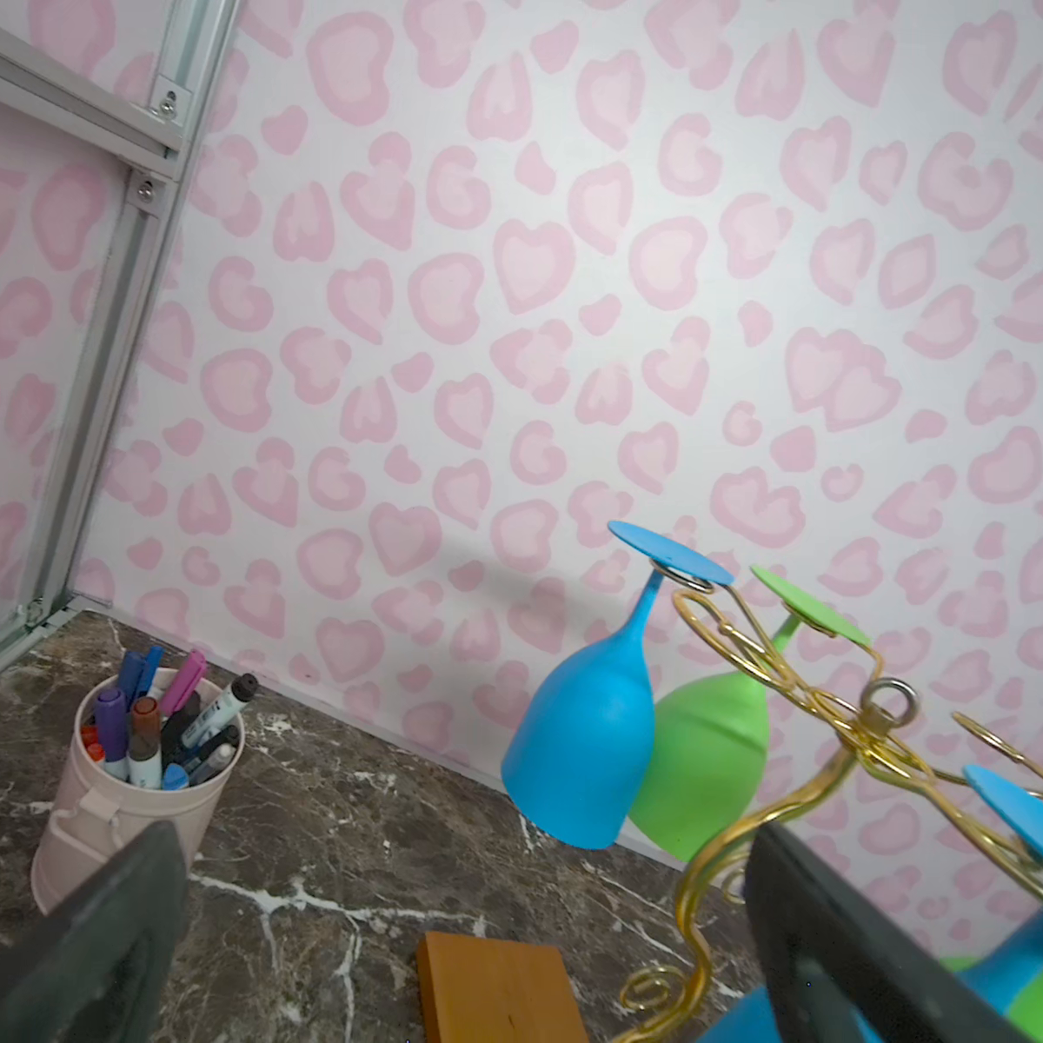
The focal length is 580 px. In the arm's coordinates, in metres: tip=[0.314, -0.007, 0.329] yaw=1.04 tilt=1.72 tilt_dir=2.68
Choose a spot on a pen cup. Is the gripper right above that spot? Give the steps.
Pen cup: pixel (101, 809)
Going straight down, the gripper lands: below the image
Offset right in the image ≈ -0.099 m
Offset up in the image ≈ 0.174 m
Image right, in the arm's axes = (cos(yaw), sin(yaw)) = (cos(1.04), sin(1.04)) = (0.506, 0.862)
Image up, in the arm's axes = (-sin(yaw), cos(yaw)) = (-0.862, 0.506)
Move = offset right · image right + offset up · image up = -0.099 · (0.506, 0.862) + 0.174 · (-0.862, 0.506) = (-0.200, 0.003) m
Target = tip + move = (0.314, -0.007) + (-0.200, 0.003) = (0.114, -0.004) m
Distance to move = √((-0.200)² + 0.003²) = 0.200 m
Lined up (within 0.02 m)? 0.200 ≥ 0.02, so no
